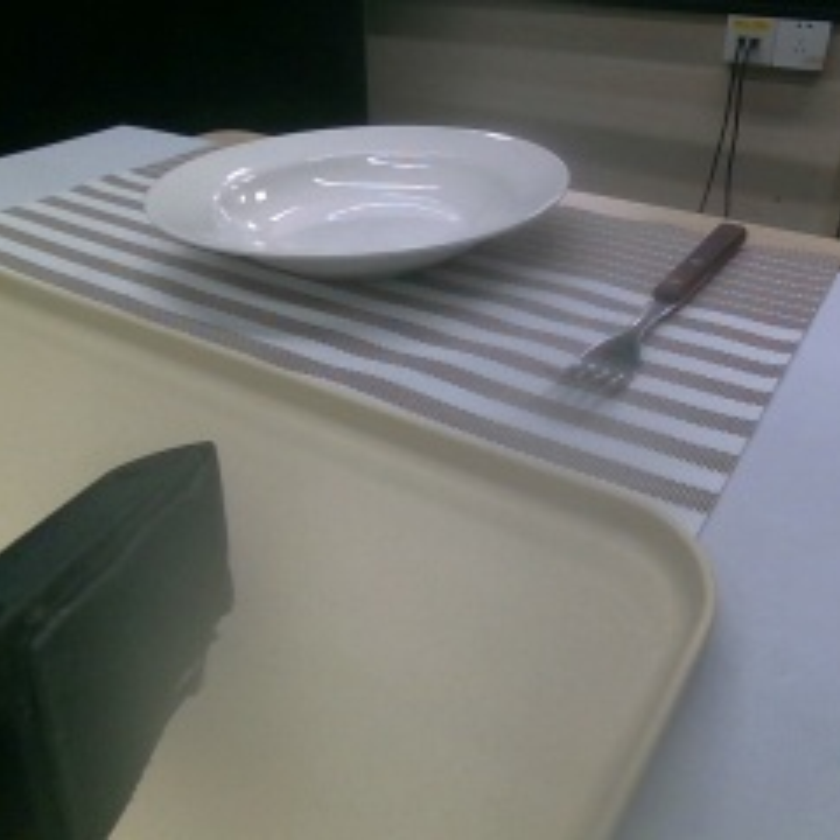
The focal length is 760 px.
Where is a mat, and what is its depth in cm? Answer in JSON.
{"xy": [474, 344], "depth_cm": 31.3}
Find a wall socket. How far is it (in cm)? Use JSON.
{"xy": [778, 40], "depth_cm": 129.7}
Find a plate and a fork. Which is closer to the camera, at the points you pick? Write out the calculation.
Plate: at (358, 194), depth ≈ 44.6 cm
Fork: at (659, 309), depth ≈ 33.6 cm
Compare the depths: 33.6 < 44.6
Closer: fork
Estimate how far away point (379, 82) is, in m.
1.673
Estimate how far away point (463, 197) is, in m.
0.425
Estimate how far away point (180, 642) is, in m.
0.071
